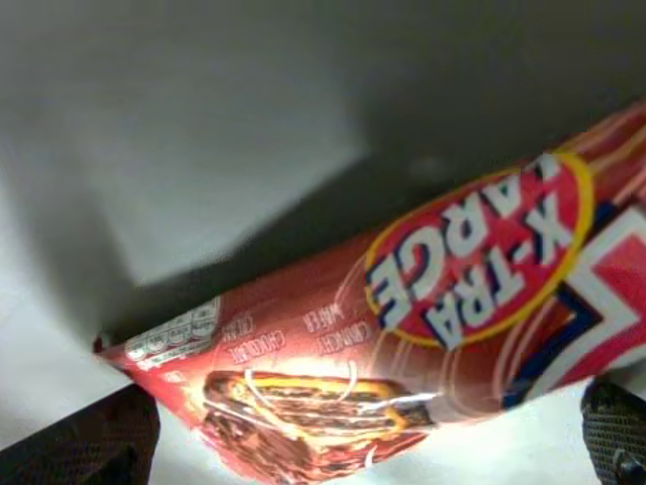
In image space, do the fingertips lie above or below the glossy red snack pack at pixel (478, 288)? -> below
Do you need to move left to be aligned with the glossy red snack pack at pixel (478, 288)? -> no
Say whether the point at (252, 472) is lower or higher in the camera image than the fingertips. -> lower
